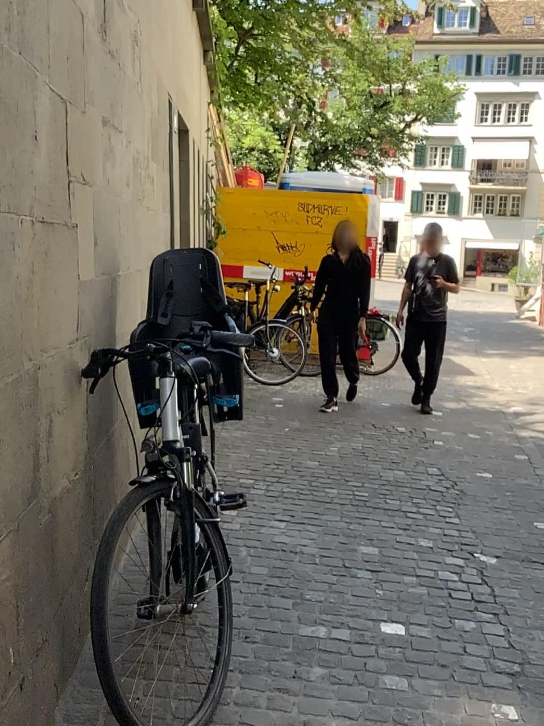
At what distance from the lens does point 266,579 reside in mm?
3767

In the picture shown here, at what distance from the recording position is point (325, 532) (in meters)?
4.46

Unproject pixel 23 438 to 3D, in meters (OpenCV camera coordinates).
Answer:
(-0.57, 0.17, 2.15)

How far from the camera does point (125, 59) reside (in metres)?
4.01

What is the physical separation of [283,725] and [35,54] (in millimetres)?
1910

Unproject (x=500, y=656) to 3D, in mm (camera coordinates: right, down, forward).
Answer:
(797, 1021, 3192)

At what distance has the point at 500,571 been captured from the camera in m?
4.08

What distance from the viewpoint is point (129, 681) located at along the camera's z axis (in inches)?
108

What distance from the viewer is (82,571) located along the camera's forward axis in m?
2.92

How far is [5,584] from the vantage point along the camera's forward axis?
202cm

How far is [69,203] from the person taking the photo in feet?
8.94

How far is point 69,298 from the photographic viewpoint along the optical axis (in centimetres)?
271

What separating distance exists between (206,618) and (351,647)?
517 mm

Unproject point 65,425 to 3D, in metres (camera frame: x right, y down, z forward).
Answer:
(-0.59, 0.18, 2.65)
